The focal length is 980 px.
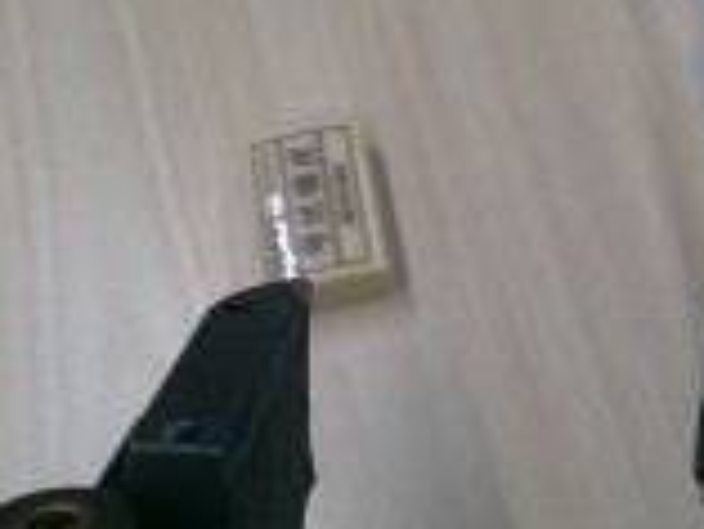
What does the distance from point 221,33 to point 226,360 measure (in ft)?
0.43

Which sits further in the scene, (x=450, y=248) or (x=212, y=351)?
(x=450, y=248)

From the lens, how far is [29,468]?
0.17 metres

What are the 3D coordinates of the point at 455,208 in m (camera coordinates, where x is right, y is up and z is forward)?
(0.019, 0.010, 0.180)

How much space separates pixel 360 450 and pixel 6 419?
0.206 feet

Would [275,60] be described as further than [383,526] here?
Yes

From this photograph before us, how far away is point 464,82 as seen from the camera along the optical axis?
0.19 m

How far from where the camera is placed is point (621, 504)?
154 mm

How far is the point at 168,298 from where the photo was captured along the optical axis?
0.589ft

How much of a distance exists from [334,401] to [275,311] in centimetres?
7.6

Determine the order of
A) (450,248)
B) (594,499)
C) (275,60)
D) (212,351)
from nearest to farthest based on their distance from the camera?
(212,351) → (594,499) → (450,248) → (275,60)

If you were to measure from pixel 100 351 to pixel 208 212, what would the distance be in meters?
0.03

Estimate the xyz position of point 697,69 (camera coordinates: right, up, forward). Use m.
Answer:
(0.067, 0.038, 0.186)

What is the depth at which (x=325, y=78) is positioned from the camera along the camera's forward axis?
0.20 m

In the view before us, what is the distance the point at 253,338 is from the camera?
0.291 feet

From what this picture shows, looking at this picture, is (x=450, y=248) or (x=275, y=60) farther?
(x=275, y=60)

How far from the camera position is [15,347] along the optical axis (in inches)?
7.04

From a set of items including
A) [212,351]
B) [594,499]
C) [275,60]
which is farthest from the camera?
[275,60]

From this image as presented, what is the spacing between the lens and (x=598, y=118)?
7.25 inches

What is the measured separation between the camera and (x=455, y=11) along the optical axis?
198 mm

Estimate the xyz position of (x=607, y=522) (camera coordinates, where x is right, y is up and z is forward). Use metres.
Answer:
(0.041, -0.041, 0.153)

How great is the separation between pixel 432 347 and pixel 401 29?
6.9cm

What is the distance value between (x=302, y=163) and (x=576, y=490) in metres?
0.07
